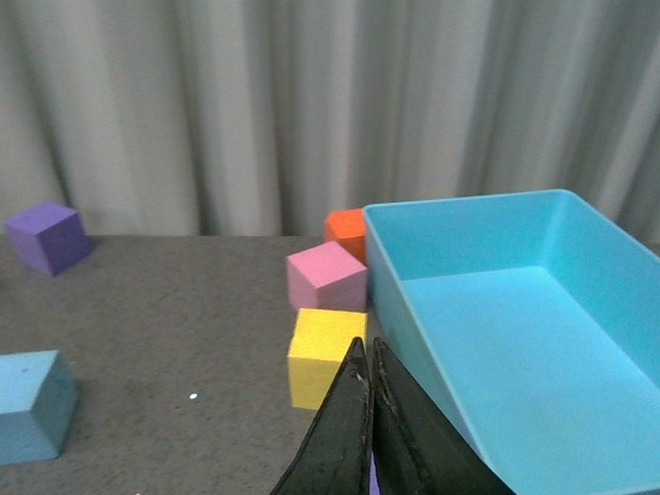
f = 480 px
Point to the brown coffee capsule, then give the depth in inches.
not found
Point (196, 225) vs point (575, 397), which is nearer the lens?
point (575, 397)
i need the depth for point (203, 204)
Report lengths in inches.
26.0
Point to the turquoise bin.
(508, 297)
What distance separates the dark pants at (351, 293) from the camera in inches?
not in the image
